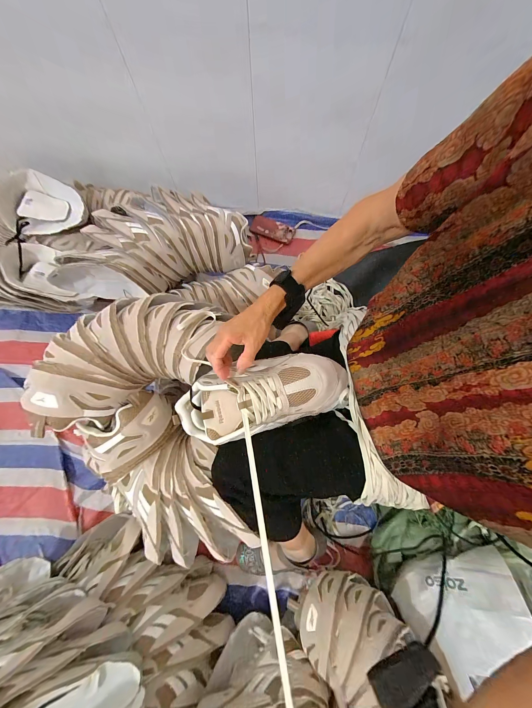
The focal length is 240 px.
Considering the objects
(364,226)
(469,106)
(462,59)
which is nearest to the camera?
(364,226)

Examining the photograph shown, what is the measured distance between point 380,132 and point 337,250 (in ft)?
1.788

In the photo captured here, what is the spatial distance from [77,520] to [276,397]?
2.217ft

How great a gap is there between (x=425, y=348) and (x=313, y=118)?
655 millimetres

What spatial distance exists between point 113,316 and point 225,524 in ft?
1.397

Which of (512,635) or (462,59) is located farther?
(462,59)

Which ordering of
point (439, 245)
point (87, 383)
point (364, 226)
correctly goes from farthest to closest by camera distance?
point (87, 383), point (364, 226), point (439, 245)

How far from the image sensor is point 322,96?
20.71 inches

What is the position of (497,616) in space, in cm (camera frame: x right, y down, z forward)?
(41.1, 46.8, 41.8)

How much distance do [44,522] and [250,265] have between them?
87.4cm

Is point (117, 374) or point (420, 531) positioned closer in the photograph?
point (117, 374)

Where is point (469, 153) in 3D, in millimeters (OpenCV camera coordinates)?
(165, -163, 191)

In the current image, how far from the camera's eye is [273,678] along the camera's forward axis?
429 mm

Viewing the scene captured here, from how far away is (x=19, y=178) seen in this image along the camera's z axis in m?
0.629

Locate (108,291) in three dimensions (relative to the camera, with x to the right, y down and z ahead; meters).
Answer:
(-0.439, -0.176, 0.657)

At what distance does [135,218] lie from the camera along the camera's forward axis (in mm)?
547

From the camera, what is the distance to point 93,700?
1.313 ft

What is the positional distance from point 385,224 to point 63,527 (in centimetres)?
97.1

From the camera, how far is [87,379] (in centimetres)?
35.6

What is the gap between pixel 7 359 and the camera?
733mm

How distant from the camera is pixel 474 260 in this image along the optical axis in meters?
0.192

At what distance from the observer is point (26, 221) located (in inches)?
26.02

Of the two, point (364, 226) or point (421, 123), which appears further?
point (421, 123)
